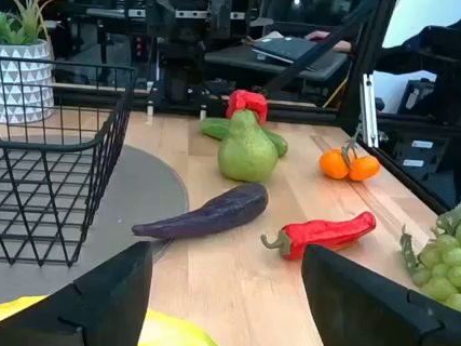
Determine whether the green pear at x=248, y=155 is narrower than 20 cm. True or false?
True.
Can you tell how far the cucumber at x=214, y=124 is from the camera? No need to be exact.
62 cm.
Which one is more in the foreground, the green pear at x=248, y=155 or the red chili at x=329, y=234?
The red chili.
